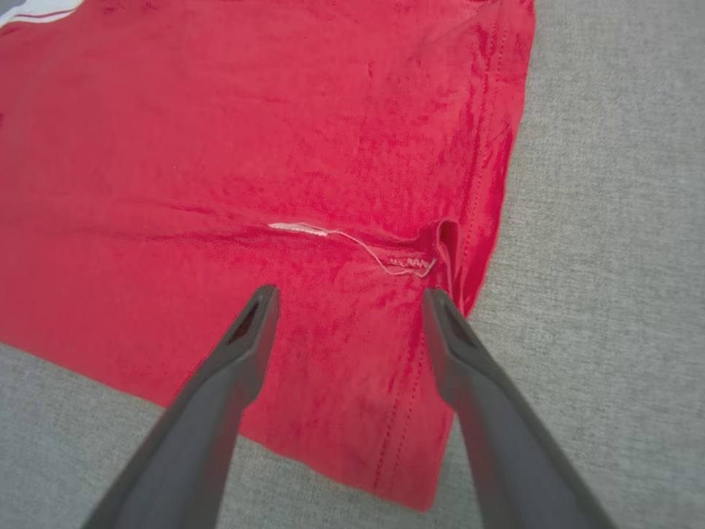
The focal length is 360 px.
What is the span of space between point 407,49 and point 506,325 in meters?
0.15

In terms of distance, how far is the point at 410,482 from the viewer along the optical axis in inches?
5.02

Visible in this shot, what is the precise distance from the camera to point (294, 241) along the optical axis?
0.16m

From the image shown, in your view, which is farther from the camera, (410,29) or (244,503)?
(410,29)

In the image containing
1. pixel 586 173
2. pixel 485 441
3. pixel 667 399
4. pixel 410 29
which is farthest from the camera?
pixel 410 29

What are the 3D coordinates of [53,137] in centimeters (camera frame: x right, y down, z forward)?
(-18.4, -7.8, 20.8)

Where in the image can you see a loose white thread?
(373, 256)

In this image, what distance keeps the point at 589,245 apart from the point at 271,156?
14.5cm

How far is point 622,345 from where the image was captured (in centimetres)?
13.1

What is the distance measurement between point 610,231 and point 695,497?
0.308ft

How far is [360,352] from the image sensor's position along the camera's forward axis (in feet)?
0.46

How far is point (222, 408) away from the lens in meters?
0.07

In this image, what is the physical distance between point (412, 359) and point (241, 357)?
2.98 inches

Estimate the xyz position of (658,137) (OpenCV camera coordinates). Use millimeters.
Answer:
(130, -54, 155)

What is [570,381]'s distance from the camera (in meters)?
0.13

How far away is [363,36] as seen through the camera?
0.657ft

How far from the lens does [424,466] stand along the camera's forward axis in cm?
12.8

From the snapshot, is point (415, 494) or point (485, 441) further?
point (415, 494)
